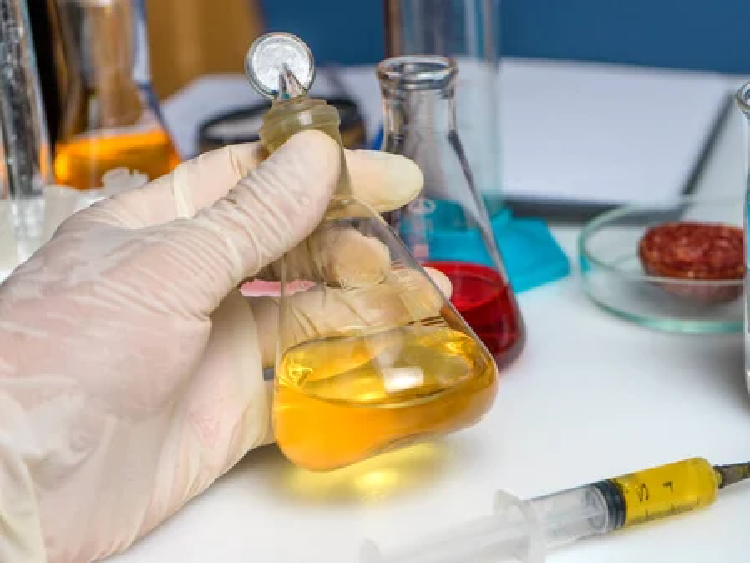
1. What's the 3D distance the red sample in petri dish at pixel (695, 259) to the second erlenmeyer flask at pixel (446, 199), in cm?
11.8 cm.
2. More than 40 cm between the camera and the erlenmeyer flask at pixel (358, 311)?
Yes.
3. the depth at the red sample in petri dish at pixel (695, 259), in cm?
80.0 cm.
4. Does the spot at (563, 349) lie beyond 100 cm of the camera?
No.
